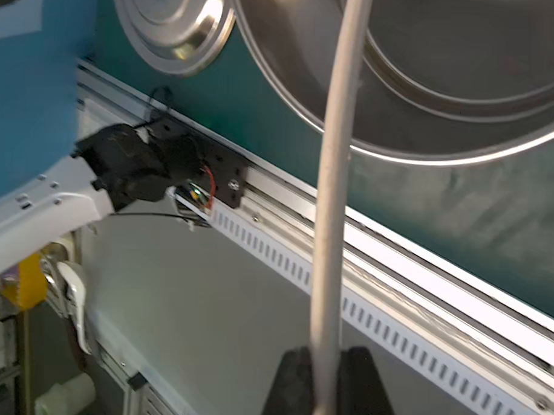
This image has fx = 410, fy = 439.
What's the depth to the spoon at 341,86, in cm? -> 9.8 cm.
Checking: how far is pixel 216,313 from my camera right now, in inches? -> 25.5 in.
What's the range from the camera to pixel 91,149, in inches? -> 18.7 in.
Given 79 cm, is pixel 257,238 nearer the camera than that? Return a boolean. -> True
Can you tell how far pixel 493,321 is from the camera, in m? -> 0.381 m.
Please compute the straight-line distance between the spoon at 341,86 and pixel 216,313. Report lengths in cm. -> 58.7 cm.
